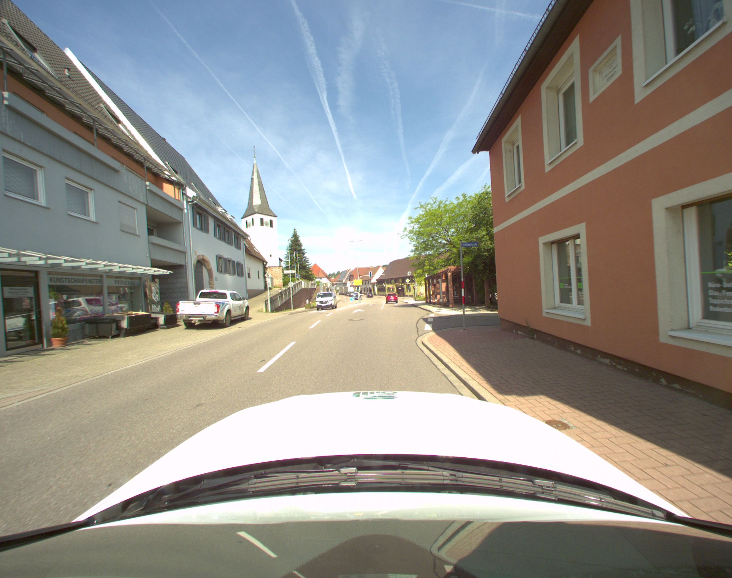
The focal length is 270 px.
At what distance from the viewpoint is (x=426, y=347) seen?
22.8ft

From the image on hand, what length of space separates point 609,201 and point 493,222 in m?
4.80

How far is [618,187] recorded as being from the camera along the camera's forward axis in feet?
12.6

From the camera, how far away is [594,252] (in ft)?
14.3

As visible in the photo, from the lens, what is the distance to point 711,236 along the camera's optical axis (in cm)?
293

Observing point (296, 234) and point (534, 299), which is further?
point (296, 234)

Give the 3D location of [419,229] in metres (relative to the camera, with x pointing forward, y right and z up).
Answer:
(25.13, 4.45, 5.27)

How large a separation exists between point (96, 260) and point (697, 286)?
1581 centimetres

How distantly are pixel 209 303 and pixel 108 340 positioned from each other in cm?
343

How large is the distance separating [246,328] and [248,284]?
20.8m

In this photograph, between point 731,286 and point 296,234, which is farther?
point 296,234

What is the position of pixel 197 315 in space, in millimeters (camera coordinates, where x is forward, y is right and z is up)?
(12016, -7631, -1226)

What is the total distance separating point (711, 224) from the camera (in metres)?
2.93

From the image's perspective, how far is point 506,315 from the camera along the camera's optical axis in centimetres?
813

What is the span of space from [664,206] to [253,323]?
49.8 ft

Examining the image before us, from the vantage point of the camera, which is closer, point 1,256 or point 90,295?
point 1,256

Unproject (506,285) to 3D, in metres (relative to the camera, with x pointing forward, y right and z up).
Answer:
(8.03, 3.96, 0.05)

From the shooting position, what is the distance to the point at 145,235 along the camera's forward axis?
44.1 feet

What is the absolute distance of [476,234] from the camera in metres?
15.2

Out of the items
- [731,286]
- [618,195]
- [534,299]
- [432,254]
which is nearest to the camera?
[731,286]

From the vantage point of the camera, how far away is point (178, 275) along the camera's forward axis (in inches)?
677

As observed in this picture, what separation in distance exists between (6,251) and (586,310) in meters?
12.8

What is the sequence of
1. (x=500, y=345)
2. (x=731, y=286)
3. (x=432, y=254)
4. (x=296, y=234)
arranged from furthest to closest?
(x=296, y=234)
(x=432, y=254)
(x=500, y=345)
(x=731, y=286)
